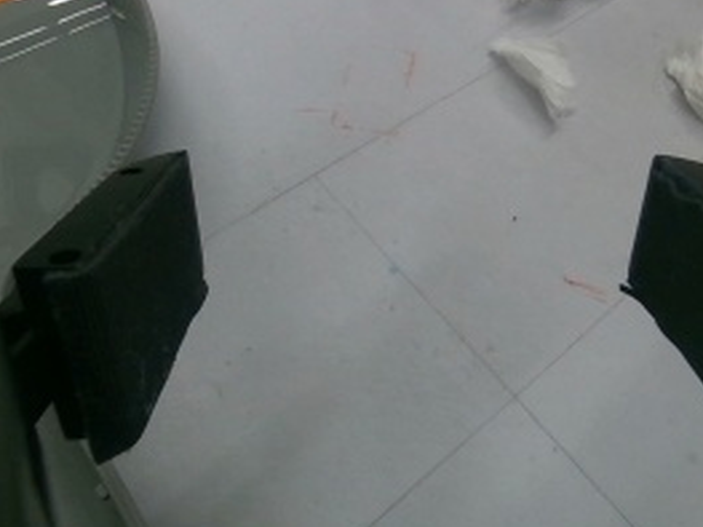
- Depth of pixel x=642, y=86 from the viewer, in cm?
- about 21.1 centimeters
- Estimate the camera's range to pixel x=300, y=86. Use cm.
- about 21.0 centimeters
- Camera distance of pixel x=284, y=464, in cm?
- about 14.9 centimeters
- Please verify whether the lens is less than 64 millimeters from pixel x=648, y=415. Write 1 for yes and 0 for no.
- 0
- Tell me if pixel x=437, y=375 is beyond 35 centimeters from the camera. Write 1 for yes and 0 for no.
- 0
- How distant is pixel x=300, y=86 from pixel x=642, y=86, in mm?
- about 129 millimeters
